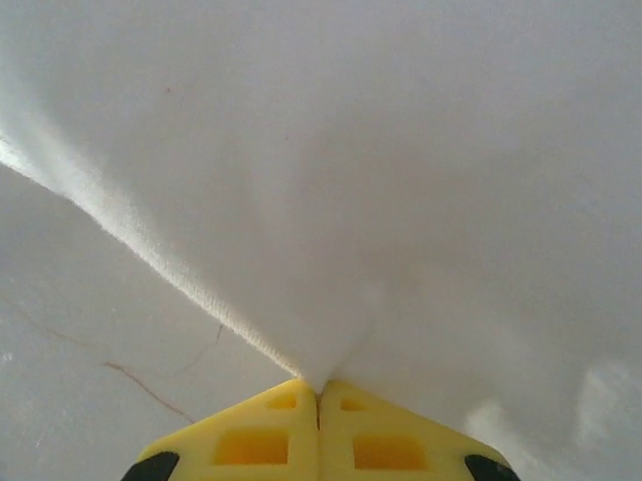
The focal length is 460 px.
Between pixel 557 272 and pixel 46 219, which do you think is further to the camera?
pixel 46 219

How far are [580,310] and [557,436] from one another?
0.029 meters

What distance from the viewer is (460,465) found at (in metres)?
0.061

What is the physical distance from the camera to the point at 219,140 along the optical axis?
10.6cm

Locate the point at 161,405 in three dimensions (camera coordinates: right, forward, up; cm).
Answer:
(-4.4, 12.5, -4.6)

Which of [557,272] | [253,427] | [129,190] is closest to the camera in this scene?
[253,427]

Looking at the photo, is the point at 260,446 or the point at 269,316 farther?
the point at 269,316

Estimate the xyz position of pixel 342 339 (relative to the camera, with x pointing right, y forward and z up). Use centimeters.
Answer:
(0.5, 10.8, -2.3)

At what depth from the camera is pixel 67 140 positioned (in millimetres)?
116

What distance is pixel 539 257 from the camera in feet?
0.307

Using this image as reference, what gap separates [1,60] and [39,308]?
6.8 centimetres

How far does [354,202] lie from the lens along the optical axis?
101 mm

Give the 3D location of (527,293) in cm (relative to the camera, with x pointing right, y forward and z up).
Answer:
(4.3, 9.5, -1.1)

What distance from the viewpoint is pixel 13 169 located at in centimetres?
12.3

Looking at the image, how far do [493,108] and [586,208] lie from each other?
0.027m

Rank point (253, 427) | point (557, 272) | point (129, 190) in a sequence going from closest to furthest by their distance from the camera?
point (253, 427) < point (557, 272) < point (129, 190)

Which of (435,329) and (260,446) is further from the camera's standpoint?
(435,329)

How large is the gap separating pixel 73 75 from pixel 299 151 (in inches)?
2.44

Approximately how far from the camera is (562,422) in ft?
0.324

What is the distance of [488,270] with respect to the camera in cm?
9.7

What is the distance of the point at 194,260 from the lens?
0.114 m

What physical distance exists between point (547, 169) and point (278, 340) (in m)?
0.071

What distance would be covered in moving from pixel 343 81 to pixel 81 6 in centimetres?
6.7
